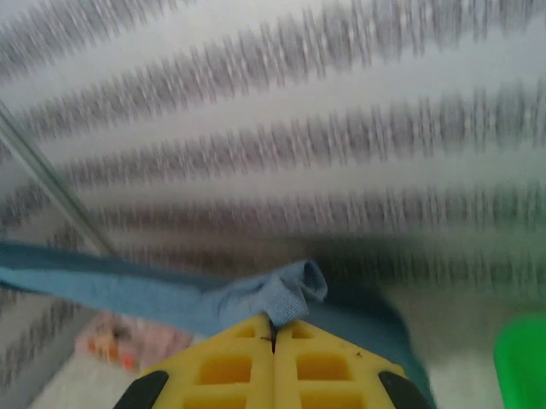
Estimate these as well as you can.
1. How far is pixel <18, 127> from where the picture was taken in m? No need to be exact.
0.75
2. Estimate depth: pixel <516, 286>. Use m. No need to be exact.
0.53
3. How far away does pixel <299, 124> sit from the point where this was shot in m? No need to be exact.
0.50
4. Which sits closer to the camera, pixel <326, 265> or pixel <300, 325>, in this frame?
pixel <300, 325>
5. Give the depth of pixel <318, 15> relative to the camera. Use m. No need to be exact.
0.40
